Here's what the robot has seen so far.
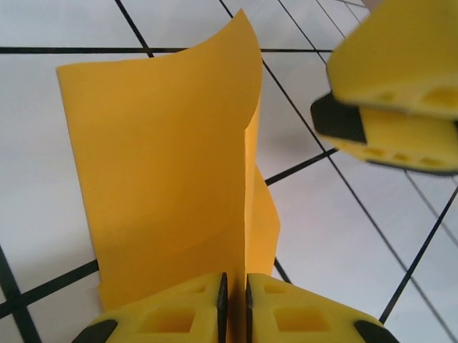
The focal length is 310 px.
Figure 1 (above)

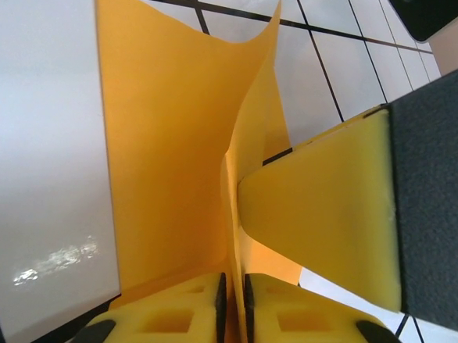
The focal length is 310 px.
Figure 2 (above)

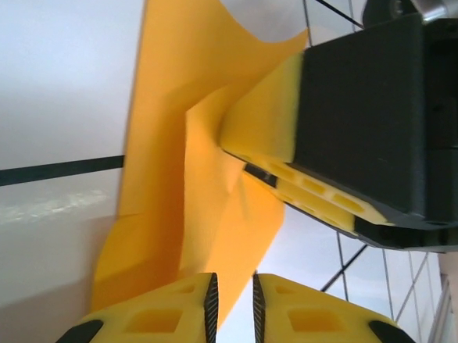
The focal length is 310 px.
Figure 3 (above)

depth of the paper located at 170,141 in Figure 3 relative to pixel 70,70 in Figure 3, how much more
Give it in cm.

Roughly 2.6 cm farther from the camera.

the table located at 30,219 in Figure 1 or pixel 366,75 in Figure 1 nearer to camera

Pixel 366,75 in Figure 1 sits closer.

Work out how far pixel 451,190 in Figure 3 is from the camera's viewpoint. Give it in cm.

I'd estimate 7.9 cm.

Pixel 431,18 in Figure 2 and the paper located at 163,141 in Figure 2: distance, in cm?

It's about 10.8 cm.

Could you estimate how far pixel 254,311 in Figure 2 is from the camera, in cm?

The depth is 6.7 cm.

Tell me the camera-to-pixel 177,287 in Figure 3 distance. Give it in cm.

I'd estimate 7.9 cm.

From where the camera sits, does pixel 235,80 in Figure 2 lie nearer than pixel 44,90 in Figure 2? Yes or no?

no

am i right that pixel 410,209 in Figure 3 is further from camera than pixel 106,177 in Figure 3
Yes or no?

no

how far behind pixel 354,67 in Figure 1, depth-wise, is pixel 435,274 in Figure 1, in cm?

Depth difference is 14.2 cm.

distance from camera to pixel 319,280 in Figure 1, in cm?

The depth is 16.3 cm.

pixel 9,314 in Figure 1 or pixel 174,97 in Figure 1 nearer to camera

Pixel 9,314 in Figure 1 is the nearer one.

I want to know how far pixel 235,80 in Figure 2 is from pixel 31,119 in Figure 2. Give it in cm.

Around 8.5 cm.

